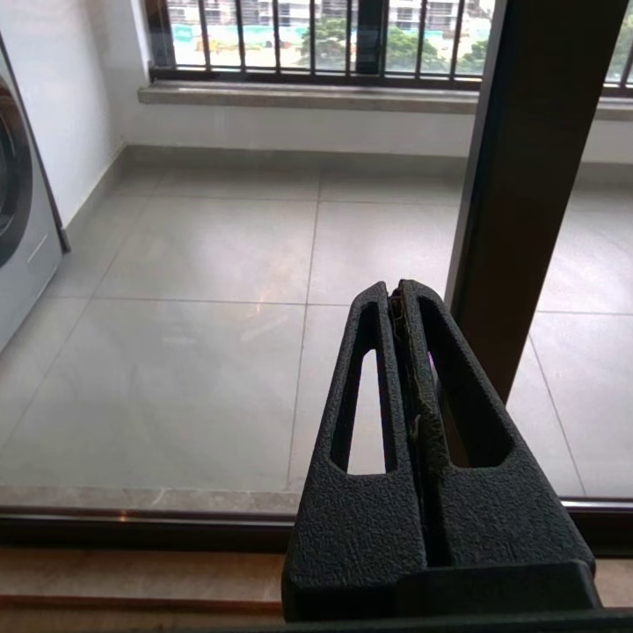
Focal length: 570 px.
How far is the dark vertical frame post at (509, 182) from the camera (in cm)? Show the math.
Physical size ≈ 10.3 cm
Endpoints: (467, 170), (567, 200)
Size in pixels = √((567 - 467)² + (200 - 170)²) = 104 px
Distance from the camera = focal length · physical size / size in pixels = 570 · 10.3 / 104 = 56.5 cm
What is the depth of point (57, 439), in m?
1.225
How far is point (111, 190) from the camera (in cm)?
198.3
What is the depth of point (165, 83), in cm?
210.0
